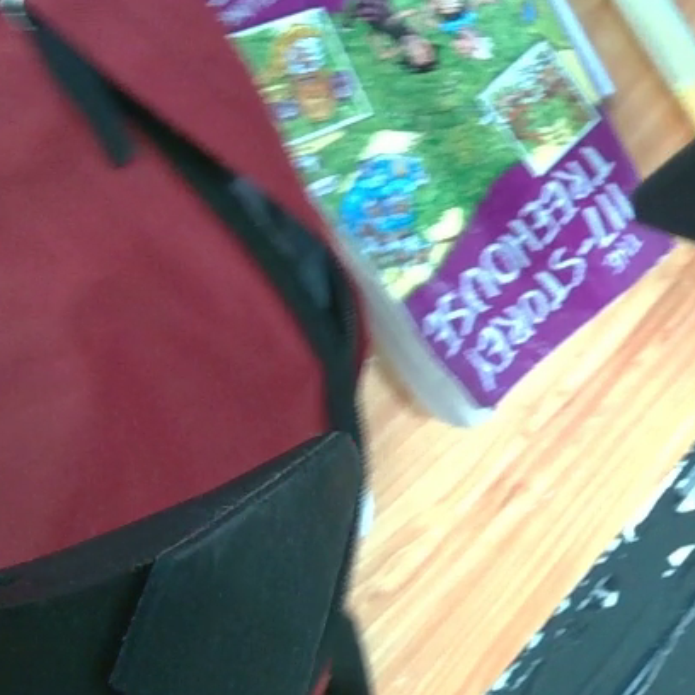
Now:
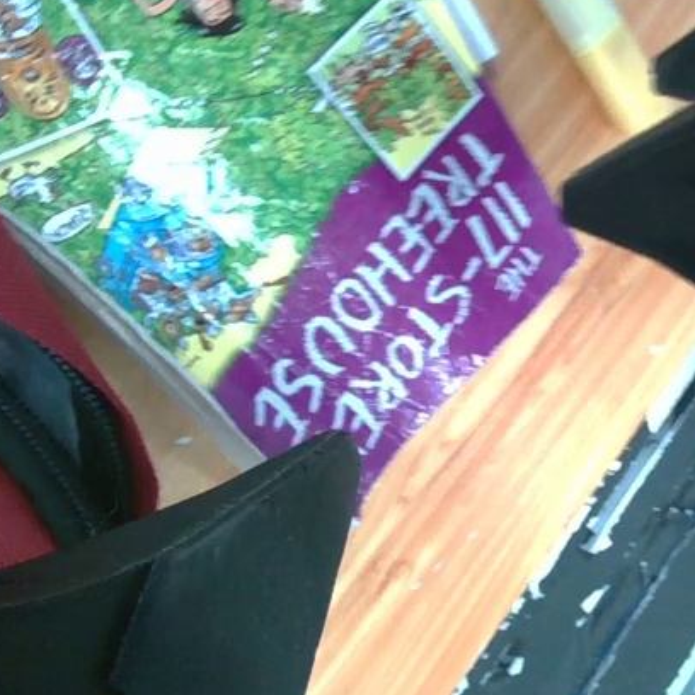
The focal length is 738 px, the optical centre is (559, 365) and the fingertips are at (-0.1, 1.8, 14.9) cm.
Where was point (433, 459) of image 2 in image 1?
[550, 403]
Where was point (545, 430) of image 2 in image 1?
[643, 395]
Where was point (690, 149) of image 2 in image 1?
out of view
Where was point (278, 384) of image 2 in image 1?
[443, 311]
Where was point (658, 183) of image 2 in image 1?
out of view
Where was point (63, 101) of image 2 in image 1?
[330, 111]
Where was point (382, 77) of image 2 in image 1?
[529, 103]
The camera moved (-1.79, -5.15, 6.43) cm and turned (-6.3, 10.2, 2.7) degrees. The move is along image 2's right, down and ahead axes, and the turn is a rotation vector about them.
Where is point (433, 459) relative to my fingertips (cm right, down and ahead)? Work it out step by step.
In image 1: (550, 403)
Lens distortion: small
Corrected for the turn = (550, 403) rotated by (6.3, -10.2, -2.7) degrees = (417, 325)
Parallax in y = 325 − 459 = -134 px
Pixels from centre = 325 − 365 = -40 px
Depth = (focal length × move down − pixels from centre × move ahead) ÷ parallax = (738 × (-5.15) − (-40) × 6.43) ÷ (-134) = (-3800.7 − (-257.2)) ÷ (-134) = -3543.5 ÷ (-134) = 26.4 cm
Right of the camera = (x − centre x) × depth ÷ focal length = (433 − 559) × 26.4 ÷ 738 = -4.5 cm
Down from the camera = (y − centre y) × depth ÷ focal length = (459 − 365) × 26.4 ÷ 738 = 3.4 cm
From the fingertips = (right, down, depth) − fingertips = (-4.5, 3.4, 26.4) − (-0.1, 1.8, 14.9) = (-4.4, 1.6, 11.5) cm
Is that point where the fingertips would close? no
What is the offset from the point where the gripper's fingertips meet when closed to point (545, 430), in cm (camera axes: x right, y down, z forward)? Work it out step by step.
In image 1: (643, 395)
Lens distortion: small
Corrected for the turn = (643, 395) rotated by (6.3, -10.2, -2.7) degrees = (511, 313)
Parallax in y = 313 − 430 = -117 px
Pixels from centre = 313 − 365 = -52 px
Depth = (focal length × move down − pixels from centre × move ahead) ÷ parallax = (738 × (-5.15) − (-52) × 6.43) ÷ (-117) = (-3800.7 − (-334.36)) ÷ (-117) = -3466.34 ÷ (-117) = 29.6 cm
Right of the camera = (x − centre x) × depth ÷ focal length = (545 − 559) × 29.6 ÷ 738 = -0.6 cm
Down from the camera = (y − centre y) × depth ÷ focal length = (430 − 365) × 29.6 ÷ 738 = 2.6 cm
From the fingertips = (right, down, depth) − fingertips = (-0.6, 2.6, 29.6) − (-0.1, 1.8, 14.9) = (-0.5, 0.8, 14.7) cm
Is that point where the fingertips would close? no
